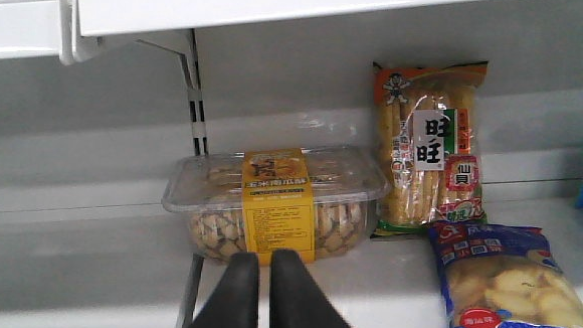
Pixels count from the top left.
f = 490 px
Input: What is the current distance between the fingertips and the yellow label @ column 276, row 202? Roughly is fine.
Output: 38 centimetres
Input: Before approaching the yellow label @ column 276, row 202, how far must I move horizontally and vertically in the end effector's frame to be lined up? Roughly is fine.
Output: Right 2 centimetres, down 14 centimetres
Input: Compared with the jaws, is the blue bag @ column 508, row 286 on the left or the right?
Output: Right
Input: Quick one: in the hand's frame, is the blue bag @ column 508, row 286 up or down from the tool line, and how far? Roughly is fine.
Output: Down 18 centimetres
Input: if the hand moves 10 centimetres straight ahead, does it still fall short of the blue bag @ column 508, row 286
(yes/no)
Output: Yes
